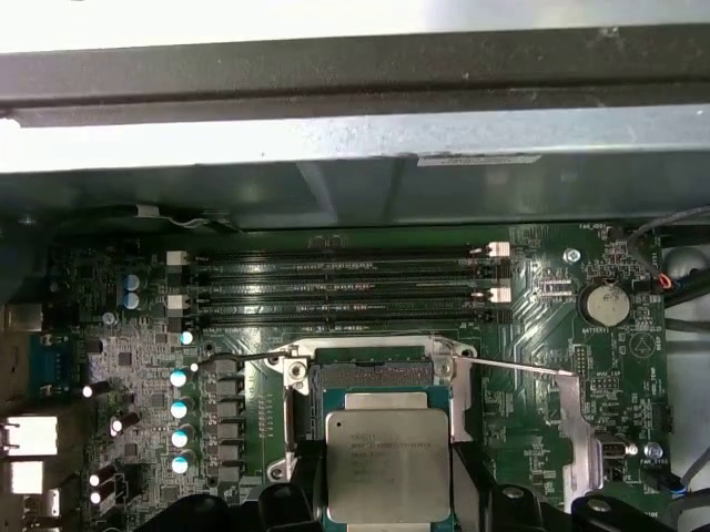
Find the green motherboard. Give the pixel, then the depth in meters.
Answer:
[145,367], 0.217 meters

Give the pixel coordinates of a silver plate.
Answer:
(586,427)

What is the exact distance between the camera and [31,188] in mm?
135

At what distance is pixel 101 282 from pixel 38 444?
7.7 centimetres

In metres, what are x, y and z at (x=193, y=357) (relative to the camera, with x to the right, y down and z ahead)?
(-0.079, 0.042, 0.217)

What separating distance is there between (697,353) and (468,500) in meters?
0.177

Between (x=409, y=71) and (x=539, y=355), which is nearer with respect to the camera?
(x=409, y=71)

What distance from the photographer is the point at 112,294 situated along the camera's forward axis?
21.9 cm

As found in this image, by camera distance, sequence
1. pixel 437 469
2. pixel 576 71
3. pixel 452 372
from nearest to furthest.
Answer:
pixel 576 71
pixel 437 469
pixel 452 372

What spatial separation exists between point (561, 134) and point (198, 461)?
0.217 metres

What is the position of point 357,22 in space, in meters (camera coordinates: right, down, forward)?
(0.001, -0.039, 0.068)

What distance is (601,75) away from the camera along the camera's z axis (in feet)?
0.211

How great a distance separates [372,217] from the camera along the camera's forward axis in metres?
0.191

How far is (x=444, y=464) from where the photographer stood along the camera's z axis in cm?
14.5

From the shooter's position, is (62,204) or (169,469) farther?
(169,469)

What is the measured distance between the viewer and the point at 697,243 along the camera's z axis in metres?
0.223

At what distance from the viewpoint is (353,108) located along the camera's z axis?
67mm

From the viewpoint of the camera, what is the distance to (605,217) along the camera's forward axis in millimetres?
209

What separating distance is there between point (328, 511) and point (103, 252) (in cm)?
16.5
